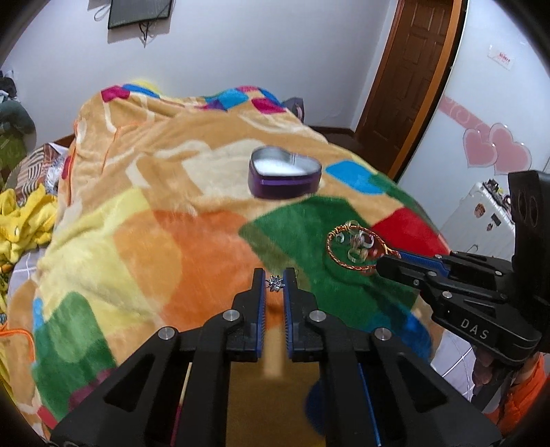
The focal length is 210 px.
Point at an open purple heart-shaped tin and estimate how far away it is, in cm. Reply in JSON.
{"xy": [284, 177], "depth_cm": 24.2}
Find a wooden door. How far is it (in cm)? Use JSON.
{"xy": [413, 79], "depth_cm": 123.3}
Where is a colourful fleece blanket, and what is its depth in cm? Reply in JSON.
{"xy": [138, 241], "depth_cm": 13.6}
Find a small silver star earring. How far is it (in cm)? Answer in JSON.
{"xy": [275, 284], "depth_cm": 11.6}
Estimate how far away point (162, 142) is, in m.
0.303
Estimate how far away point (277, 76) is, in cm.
136.2
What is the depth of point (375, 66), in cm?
150.5
